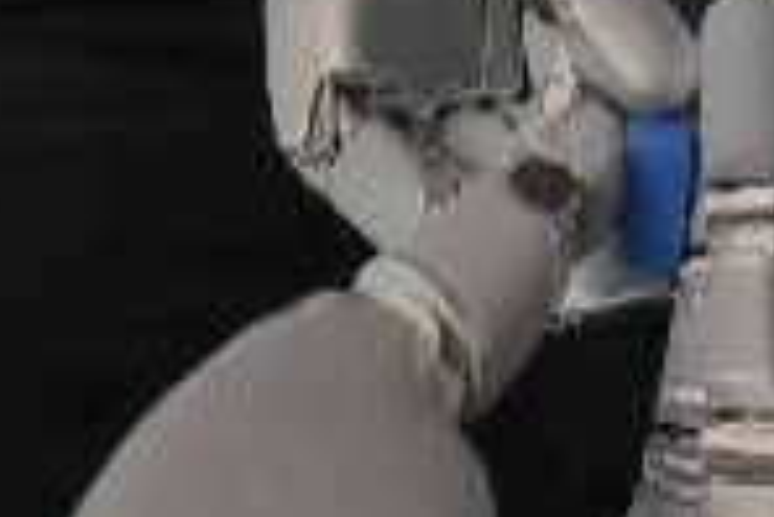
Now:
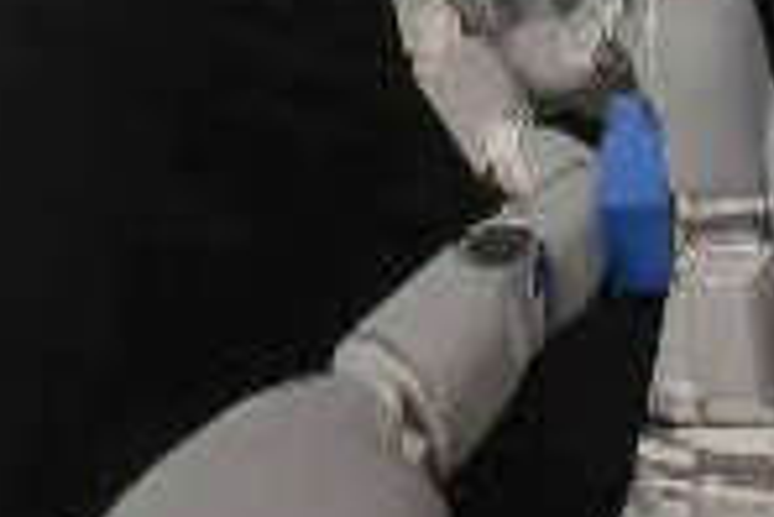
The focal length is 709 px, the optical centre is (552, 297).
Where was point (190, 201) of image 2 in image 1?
[73, 463]
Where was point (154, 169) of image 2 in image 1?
[32, 441]
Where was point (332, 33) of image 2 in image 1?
[182, 257]
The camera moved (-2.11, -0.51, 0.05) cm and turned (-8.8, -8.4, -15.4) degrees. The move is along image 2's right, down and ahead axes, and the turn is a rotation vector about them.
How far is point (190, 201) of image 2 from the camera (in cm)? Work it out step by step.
In image 1: (73, 463)
Lens distortion: too large to triangulate
Estimated depth ≈ 84.4 cm
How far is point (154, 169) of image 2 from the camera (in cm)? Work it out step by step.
In image 1: (32, 441)
Lens distortion: too large to triangulate
Estimated depth ≈ 86.1 cm
